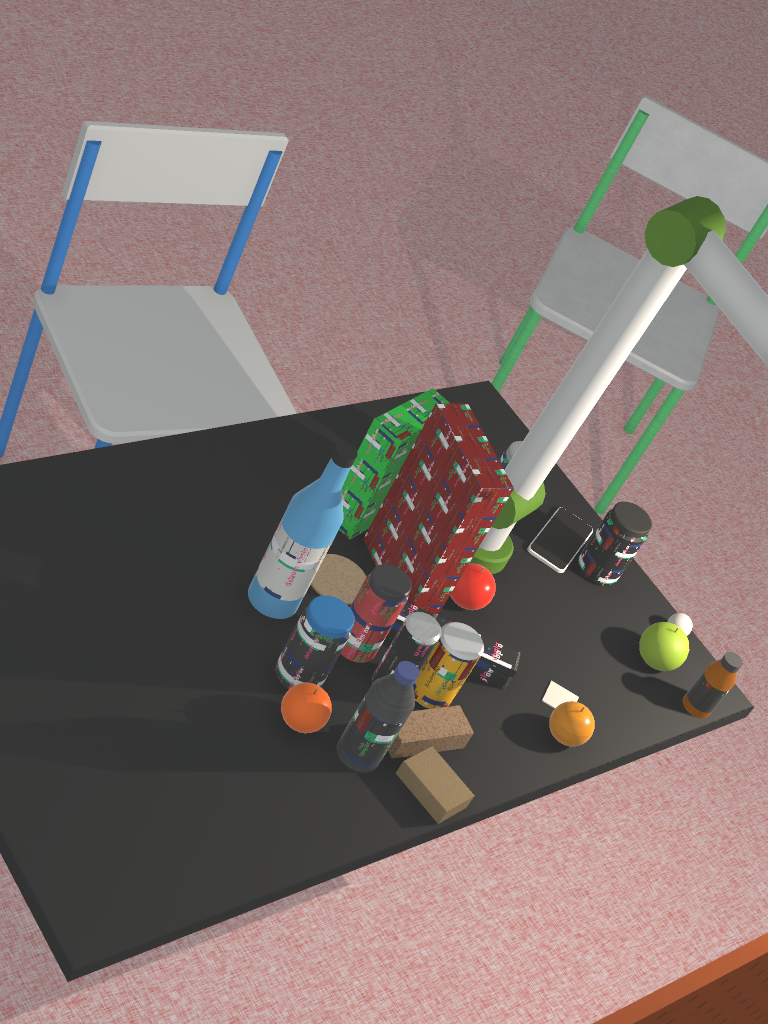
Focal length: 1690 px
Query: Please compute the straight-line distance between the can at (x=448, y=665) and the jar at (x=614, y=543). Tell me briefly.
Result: Close to 0.45 m.
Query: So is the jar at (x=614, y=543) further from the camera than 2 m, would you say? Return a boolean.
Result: true
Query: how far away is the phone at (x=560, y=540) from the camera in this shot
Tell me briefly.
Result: I'd estimate 2.73 m.
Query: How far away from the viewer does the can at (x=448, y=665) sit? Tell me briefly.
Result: It's 2.31 m away.
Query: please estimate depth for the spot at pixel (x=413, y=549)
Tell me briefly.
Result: Approximately 2.44 m.
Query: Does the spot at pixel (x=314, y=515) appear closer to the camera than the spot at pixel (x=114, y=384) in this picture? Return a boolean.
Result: true
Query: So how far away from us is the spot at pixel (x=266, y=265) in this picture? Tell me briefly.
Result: Maybe 4.46 m.
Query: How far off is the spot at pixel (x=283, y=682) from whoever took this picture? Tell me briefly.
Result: The camera is 2.29 m from the spot at pixel (x=283, y=682).
